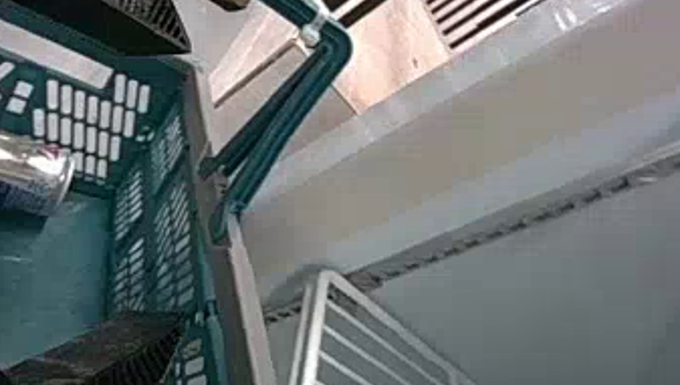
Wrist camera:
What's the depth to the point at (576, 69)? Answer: ~7.4in
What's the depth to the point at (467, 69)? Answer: ~8.2in
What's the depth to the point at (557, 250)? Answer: ~10.3in
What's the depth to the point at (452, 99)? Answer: ~8.1in
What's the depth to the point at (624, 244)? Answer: ~10.0in
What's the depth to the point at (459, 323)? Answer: ~12.9in
